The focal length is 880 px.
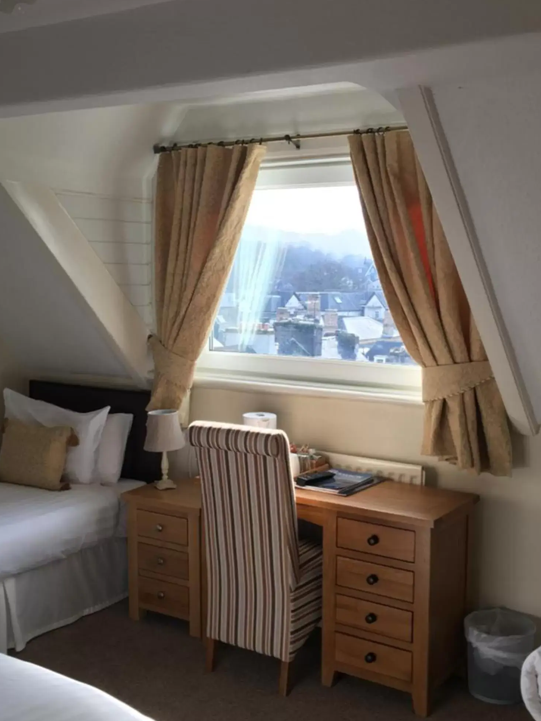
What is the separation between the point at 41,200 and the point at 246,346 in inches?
46.5

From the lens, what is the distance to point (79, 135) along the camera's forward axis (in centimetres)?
374

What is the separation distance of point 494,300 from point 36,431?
7.55 ft

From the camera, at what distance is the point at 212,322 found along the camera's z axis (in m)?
4.06

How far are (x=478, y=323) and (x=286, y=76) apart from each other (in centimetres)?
106

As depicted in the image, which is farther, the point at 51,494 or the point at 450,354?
the point at 51,494

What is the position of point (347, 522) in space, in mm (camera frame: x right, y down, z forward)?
(279, 590, 3206)

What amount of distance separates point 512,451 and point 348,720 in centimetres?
115

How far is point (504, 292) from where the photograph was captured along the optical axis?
279cm

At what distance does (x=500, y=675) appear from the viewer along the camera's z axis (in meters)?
3.17

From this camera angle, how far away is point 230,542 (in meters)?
3.25

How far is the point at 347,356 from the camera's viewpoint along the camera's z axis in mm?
3906

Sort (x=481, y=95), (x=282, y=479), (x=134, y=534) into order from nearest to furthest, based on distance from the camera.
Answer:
(x=481, y=95) < (x=282, y=479) < (x=134, y=534)

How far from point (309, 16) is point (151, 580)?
8.03ft

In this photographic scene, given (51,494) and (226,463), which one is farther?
(51,494)

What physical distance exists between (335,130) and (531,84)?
5.16ft

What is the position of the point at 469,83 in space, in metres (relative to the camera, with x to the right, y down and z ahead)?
(0.50, -0.69, 2.25)

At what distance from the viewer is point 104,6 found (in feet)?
8.27

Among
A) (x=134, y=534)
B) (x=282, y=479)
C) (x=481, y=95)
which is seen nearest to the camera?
(x=481, y=95)

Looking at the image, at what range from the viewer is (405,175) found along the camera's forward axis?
334 centimetres

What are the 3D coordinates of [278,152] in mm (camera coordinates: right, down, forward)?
(35, -908, 3871)

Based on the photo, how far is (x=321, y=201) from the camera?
3934 mm

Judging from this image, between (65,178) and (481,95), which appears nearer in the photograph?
(481,95)
